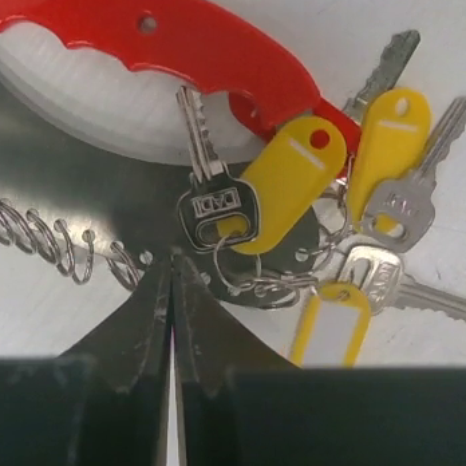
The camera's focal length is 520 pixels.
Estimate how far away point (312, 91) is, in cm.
15.8
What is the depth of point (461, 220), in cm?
17.5
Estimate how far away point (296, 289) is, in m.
0.180
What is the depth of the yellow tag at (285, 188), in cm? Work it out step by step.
Actual size ≈ 2.1 cm
Edge pixels: (254, 161), (308, 208)
Apparent size = √((308 − 254)² + (208 − 161)²) = 72 px
Distance from the camera = focal length × actual size / apparent size = 520 × 2.1 / 72 = 15.2 cm
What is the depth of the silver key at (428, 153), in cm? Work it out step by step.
Actual size ≈ 5.3 cm
Edge pixels: (383, 245), (456, 98)
Apparent size = √((456 − 383)² + (245 − 98)²) = 164 px
Distance from the camera = focal length × actual size / apparent size = 520 × 5.3 / 164 = 16.8 cm
